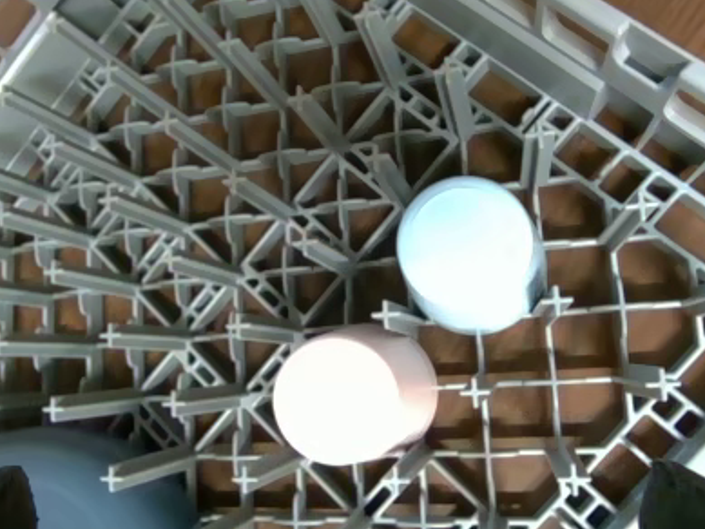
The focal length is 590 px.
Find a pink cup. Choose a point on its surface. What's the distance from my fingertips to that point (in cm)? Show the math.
Where the fingertips would meet: at (341, 515), depth ≈ 9.5 cm
Pink cup: at (354, 399), depth ≈ 26.0 cm
Forward = object depth − fingertip depth = 26.0 − 9.5 = 16.5 cm
Right of the fingertips ≈ 0.5 cm
Down from the fingertips ≈ 0.9 cm
Distance = √(forward² + right² + down²) = √(16.5² + 0.5² + 0.9²) = 16.5 cm
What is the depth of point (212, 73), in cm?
40.8
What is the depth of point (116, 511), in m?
0.31
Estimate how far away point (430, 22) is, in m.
0.36
